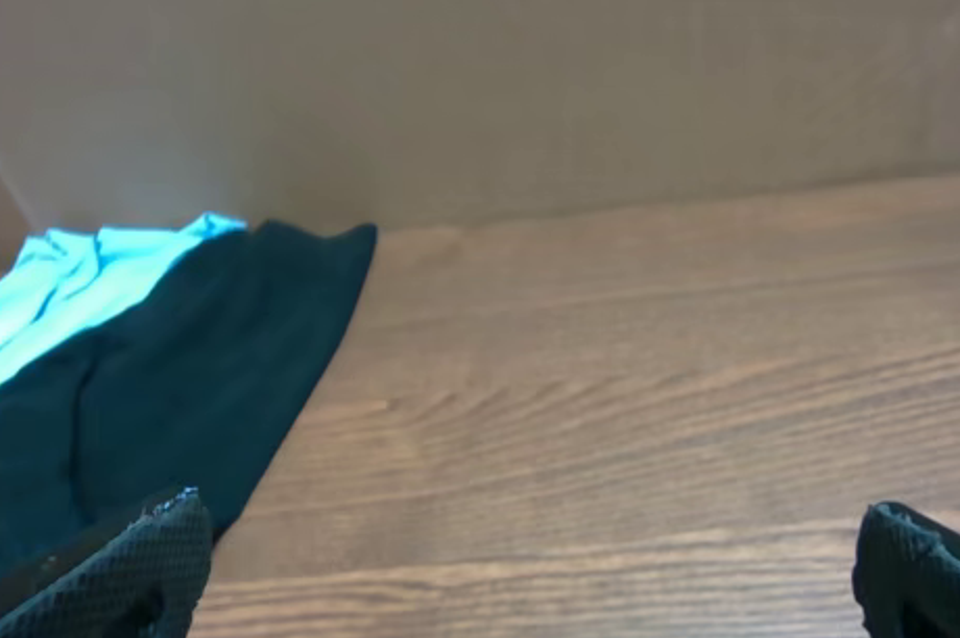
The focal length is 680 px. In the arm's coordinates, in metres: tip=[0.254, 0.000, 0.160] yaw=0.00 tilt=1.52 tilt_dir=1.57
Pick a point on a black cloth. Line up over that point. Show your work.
Black cloth: pixel (153, 409)
Spot straight below the gripper: below the image
Error right in the image ≈ -0.234 m
Error up in the image ≈ 0.237 m
Image right, in the arm's axes = (cos(yaw), sin(yaw)) = (cos(0.00), sin(0.00)) = (1.000, 0.000)
Image up, in the arm's axes = (-sin(yaw), cos(yaw)) = (0.000, 1.000)
Move = error right · image right + error up · image up = -0.234 · (1.000, 0.000) + 0.237 · (0.000, 1.000) = (-0.234, 0.237) m
Target = tip + move = (0.254, 0.000) + (-0.234, 0.237) = (0.020, 0.237) m
Distance to move = √((-0.234)² + 0.237²) = 0.333 m
Lined up to begin with (within 0.02 m)? 0.333 ≥ 0.02, so no
